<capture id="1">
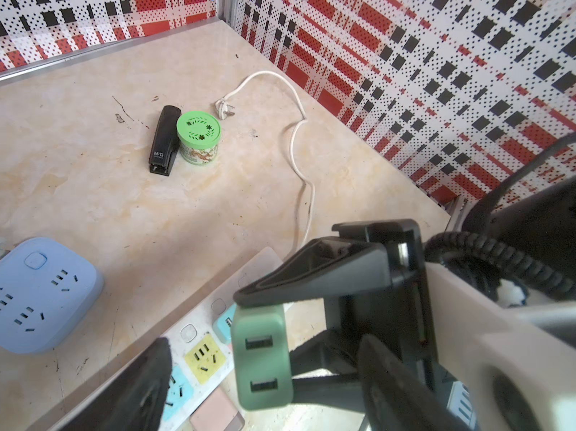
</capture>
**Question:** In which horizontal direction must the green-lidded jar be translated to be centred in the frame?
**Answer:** Right.

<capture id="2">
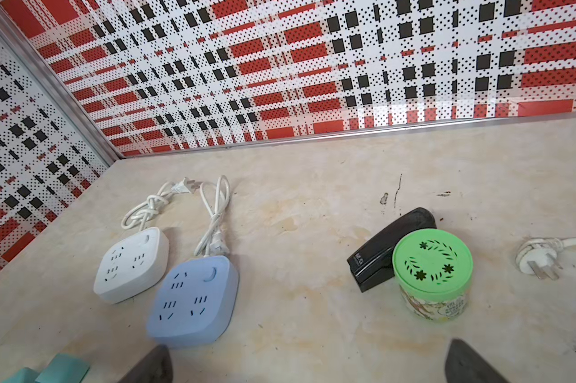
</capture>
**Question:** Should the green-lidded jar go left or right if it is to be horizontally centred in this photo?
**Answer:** Left.

